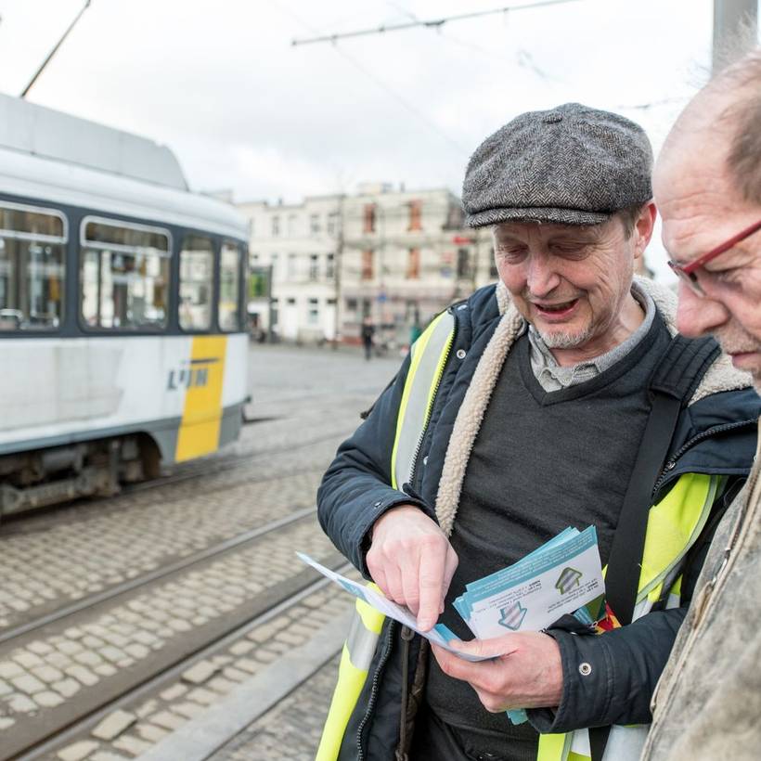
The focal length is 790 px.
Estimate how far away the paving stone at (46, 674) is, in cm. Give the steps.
Endpoints: (34, 668), (57, 680)
Physical size ≈ 13.7 cm
Size in pixels = √((57 − 34)² + (680 − 668)²) = 26 px
Depth = focal length × physical size ÷ size in pixels = 790 × 13.7 ÷ 26 = 416.3 cm
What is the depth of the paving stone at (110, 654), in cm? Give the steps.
Endpoints: (100, 650), (123, 657)
Physical size ≈ 13.5 cm
Size in pixels = √((123 − 100)² + (657 − 650)²) = 24 px
Depth = focal length × physical size ÷ size in pixels = 790 × 13.5 ÷ 24 = 444.4 cm
